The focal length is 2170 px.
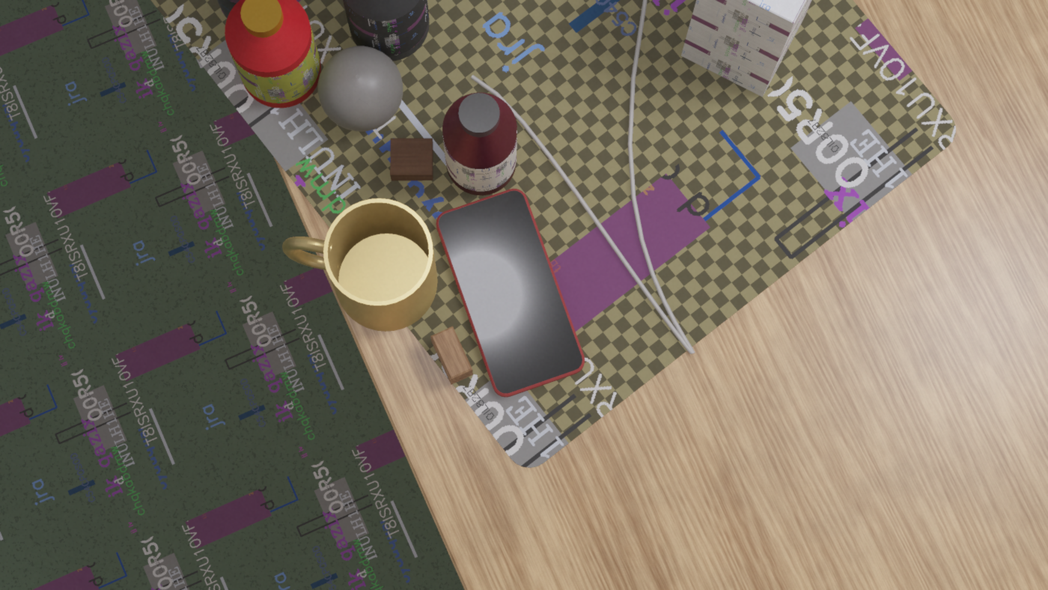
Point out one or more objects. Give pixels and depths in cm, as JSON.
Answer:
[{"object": "block", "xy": [451, 355], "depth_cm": 166.6}, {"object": "bottle", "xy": [480, 143], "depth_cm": 160.4}]

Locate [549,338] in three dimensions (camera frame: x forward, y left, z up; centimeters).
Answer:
(169.1, -2.0, -3.4)

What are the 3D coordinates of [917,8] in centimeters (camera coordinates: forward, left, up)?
(175.4, -31.8, 23.1)

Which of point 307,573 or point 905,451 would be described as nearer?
point 905,451

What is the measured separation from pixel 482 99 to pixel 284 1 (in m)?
0.174

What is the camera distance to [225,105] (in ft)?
7.921

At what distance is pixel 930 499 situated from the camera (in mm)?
1681

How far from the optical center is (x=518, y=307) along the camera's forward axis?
169.6cm

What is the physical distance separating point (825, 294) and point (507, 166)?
27.2 centimetres

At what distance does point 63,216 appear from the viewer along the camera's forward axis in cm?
238.9

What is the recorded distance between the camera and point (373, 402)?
235.4cm

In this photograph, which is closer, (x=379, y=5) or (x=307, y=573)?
(x=379, y=5)

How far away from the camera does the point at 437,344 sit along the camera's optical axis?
1.668 meters

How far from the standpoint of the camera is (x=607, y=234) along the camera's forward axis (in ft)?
5.617

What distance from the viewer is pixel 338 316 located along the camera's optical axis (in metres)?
2.372

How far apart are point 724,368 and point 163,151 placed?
3.032 feet

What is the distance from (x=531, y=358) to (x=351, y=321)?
0.475ft

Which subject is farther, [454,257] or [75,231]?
[75,231]
